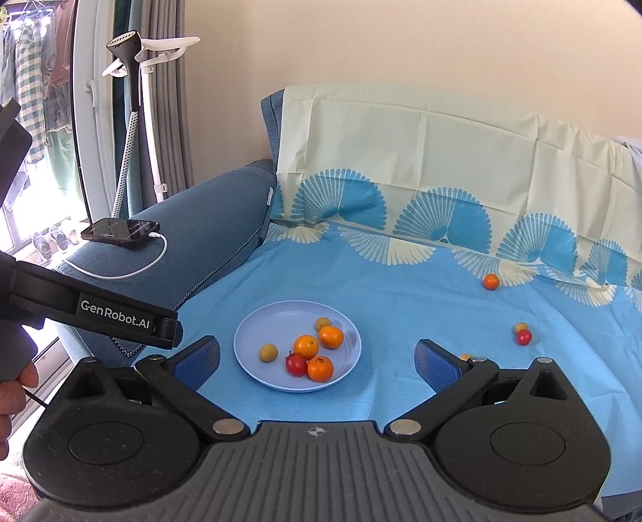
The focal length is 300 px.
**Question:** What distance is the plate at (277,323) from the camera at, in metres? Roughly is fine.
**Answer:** about 0.50 metres

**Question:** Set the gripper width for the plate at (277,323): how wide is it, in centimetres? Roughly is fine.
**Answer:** about 19 centimetres

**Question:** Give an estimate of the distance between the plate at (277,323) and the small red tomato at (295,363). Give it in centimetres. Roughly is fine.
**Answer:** about 11 centimetres

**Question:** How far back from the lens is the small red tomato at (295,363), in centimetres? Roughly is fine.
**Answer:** about 41 centimetres

